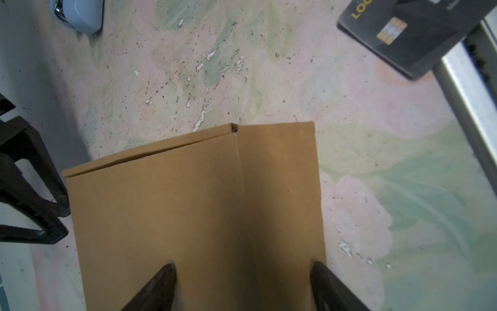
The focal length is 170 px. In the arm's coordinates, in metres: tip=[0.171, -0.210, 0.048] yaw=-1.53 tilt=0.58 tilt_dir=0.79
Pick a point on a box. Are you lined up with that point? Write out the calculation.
Box: at (207, 200)
Where the gripper would land: (240, 271)
Offset right in the image ≈ -0.009 m
Offset up in the image ≈ 0.038 m
Image right, in the arm's axes = (cos(yaw), sin(yaw)) = (cos(-1.53), sin(-1.53)) = (0.041, -0.999)
Image up, in the arm's axes = (-sin(yaw), cos(yaw)) = (0.999, 0.041)
Move = offset right * image right + offset up * image up = -0.009 * (0.041, -0.999) + 0.038 * (0.999, 0.041) = (0.038, 0.011) m
Goal = tip + move = (0.171, -0.210) + (0.038, 0.011) = (0.209, -0.199) m
Distance to move = sqrt(0.038^2 + 0.011^2) = 0.040 m
Lined up (within 0.02 m)? 0.040 >= 0.02, so no
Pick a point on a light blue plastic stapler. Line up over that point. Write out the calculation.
Light blue plastic stapler: at (78, 14)
Where the gripper would land: (240, 271)
Offset right in the image ≈ -0.171 m
Offset up in the image ≈ 0.184 m
Image right, in the arm's axes = (cos(yaw), sin(yaw)) = (cos(-1.53), sin(-1.53)) = (0.041, -0.999)
Image up, in the arm's axes = (-sin(yaw), cos(yaw)) = (0.999, 0.041)
Move = offset right * image right + offset up * image up = -0.171 * (0.041, -0.999) + 0.184 * (0.999, 0.041) = (0.177, 0.178) m
Goal = tip + move = (0.171, -0.210) + (0.177, 0.178) = (0.348, -0.032) m
Distance to move = sqrt(0.177^2 + 0.178^2) = 0.251 m
Lined up to begin with (within 0.02 m)? 0.251 >= 0.02, so no
